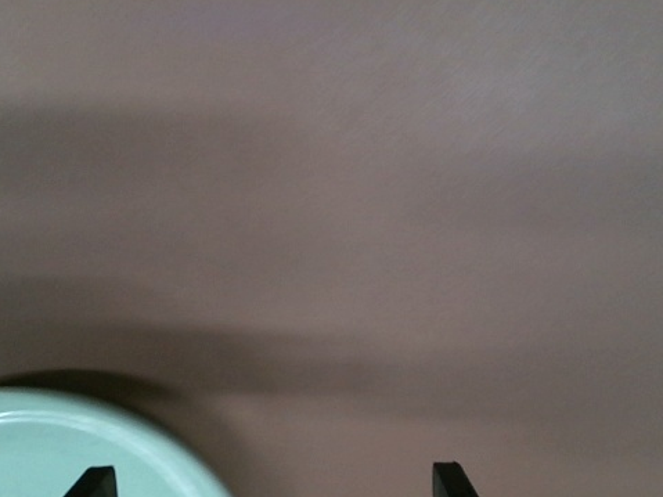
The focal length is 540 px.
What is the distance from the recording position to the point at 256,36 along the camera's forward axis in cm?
20.1

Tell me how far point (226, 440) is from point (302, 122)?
0.145 meters

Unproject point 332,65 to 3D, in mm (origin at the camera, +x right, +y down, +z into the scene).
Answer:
(0, -69, 207)

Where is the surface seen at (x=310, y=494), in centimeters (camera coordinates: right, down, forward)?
(-1.0, 12.0, 25.3)

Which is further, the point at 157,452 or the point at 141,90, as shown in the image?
the point at 157,452

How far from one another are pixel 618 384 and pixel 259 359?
6.75 inches

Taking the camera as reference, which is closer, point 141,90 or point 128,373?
point 141,90

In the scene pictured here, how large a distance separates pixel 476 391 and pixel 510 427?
2.8 cm

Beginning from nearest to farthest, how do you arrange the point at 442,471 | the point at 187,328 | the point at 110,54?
the point at 442,471 < the point at 110,54 < the point at 187,328

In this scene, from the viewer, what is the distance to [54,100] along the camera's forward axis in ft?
0.649

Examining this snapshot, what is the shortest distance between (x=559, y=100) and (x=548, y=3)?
36 millimetres

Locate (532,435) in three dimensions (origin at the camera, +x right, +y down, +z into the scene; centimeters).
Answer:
(9.8, 9.1, 25.9)

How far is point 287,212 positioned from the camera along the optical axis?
21.8cm

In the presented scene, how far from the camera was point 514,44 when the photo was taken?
0.213m

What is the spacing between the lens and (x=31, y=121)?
19.8cm

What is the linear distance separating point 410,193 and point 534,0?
8.5cm

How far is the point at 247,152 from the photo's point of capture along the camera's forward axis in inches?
8.29

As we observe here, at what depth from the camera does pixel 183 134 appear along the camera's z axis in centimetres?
20.6

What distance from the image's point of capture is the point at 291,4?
0.200 meters

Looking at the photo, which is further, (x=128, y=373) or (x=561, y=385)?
(x=561, y=385)

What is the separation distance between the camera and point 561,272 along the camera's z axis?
23.9 cm

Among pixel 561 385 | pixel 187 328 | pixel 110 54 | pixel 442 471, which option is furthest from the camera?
pixel 561 385

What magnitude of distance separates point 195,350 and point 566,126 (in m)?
0.180
